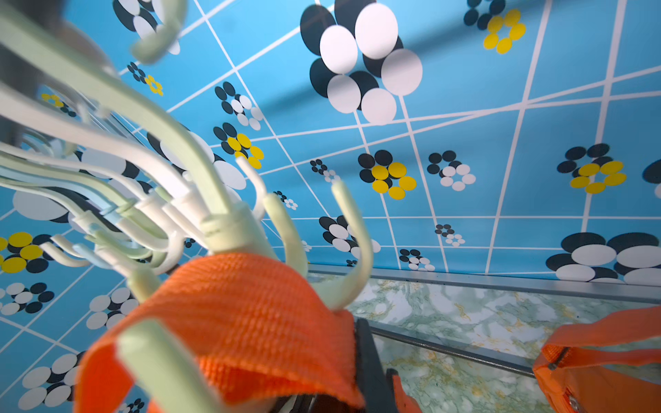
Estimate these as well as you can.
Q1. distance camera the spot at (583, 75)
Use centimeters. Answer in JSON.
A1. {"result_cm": 25.4}

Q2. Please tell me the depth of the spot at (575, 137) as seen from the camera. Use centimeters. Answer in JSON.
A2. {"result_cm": 29.7}

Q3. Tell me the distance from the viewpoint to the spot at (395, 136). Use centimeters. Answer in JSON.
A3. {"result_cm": 37.6}

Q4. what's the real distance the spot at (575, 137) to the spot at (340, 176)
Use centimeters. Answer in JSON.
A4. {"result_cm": 35.4}

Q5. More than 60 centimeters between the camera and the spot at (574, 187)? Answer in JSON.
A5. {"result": false}

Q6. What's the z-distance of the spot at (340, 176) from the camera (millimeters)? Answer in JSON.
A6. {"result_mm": 475}

